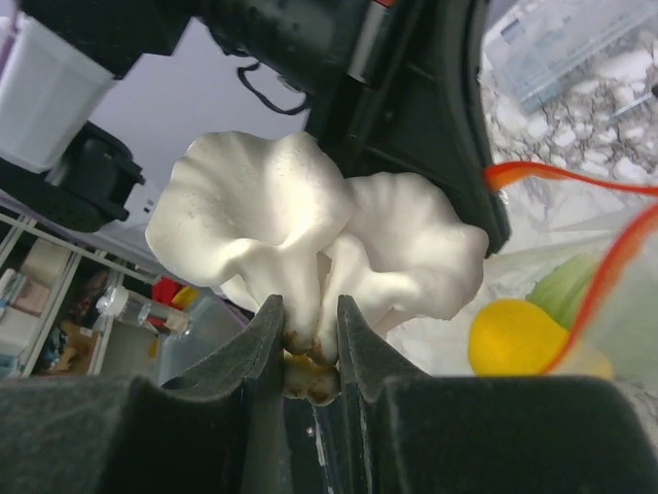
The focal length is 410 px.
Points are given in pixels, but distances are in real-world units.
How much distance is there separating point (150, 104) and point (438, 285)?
28.46 inches

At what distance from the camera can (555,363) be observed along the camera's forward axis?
25.4cm

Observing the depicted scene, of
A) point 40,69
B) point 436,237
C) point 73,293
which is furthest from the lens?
point 73,293

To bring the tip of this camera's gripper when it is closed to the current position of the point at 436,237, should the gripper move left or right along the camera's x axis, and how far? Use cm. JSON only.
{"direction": "right", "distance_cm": 5.0}

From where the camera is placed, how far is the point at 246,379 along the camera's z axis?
74 mm

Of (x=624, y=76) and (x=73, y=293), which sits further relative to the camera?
(x=73, y=293)

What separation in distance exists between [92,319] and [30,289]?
0.41m

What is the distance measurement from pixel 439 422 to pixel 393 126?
0.17 m

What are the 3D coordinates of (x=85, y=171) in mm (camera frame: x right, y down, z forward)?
(-240, -76, 391)

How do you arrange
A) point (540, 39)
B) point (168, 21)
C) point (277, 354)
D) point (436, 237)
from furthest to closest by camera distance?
point (540, 39) → point (168, 21) → point (436, 237) → point (277, 354)

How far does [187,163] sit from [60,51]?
5.70 inches

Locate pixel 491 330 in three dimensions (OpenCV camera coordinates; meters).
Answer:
(0.108, 0.055, 0.271)

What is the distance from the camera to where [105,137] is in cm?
40.0

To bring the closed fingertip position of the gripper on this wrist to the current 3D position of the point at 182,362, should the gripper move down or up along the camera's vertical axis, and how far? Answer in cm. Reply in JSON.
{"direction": "down", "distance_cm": 24.2}

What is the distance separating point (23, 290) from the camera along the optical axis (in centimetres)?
252.8

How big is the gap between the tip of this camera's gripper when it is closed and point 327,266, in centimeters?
1.4

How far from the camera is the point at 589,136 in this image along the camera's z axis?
1.434ft

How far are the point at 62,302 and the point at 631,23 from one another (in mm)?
3095

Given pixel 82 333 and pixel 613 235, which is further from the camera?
pixel 82 333

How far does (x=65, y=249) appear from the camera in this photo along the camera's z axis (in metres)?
2.86

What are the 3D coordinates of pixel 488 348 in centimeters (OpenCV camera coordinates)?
(10.6, 6.6, 27.0)

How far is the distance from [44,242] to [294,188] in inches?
129.89

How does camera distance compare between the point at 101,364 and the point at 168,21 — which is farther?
the point at 101,364

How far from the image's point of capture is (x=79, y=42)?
21.8 cm

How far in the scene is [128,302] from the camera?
0.89 meters

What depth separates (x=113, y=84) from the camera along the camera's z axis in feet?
0.83

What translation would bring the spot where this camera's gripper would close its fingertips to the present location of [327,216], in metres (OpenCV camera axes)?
(0.004, -0.032, 0.000)
